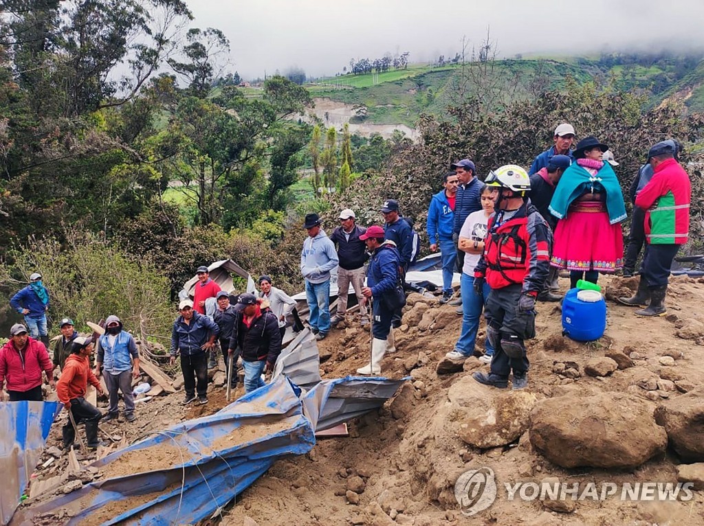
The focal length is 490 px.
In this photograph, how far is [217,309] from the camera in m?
7.48

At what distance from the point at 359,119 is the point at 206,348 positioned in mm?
76466

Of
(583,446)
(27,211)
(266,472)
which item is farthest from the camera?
(27,211)

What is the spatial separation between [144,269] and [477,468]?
42.1 ft

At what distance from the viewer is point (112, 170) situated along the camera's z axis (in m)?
20.7

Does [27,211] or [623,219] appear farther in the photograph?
[27,211]

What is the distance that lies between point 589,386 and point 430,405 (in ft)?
4.51

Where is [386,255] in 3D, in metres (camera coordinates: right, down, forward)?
(0.37, -0.08, 5.27)

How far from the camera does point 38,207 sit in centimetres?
1797

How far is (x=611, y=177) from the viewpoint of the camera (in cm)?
463

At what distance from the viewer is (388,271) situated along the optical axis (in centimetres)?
521

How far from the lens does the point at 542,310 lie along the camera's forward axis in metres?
5.44

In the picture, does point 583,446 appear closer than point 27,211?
Yes

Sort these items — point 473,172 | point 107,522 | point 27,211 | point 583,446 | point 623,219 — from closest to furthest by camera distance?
point 583,446 < point 107,522 < point 623,219 < point 473,172 < point 27,211

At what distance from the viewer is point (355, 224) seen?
286 inches

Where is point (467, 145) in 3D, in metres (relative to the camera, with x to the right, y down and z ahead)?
(2.78, -2.83, 11.84)

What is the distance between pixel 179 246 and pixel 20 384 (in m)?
12.7

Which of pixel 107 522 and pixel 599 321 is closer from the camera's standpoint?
pixel 107 522

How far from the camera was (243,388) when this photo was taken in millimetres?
7145

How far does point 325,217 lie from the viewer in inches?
544

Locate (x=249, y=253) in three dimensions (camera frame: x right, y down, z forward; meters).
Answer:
(-3.86, -0.35, 18.58)

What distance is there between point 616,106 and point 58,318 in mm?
15487

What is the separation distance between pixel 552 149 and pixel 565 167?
51cm
